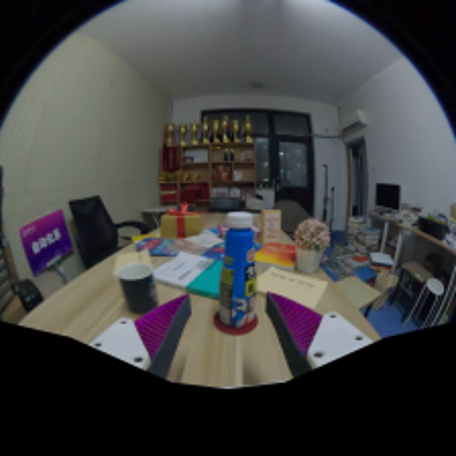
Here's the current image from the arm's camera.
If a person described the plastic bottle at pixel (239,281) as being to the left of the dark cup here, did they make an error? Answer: Yes
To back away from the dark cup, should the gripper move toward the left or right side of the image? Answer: Right
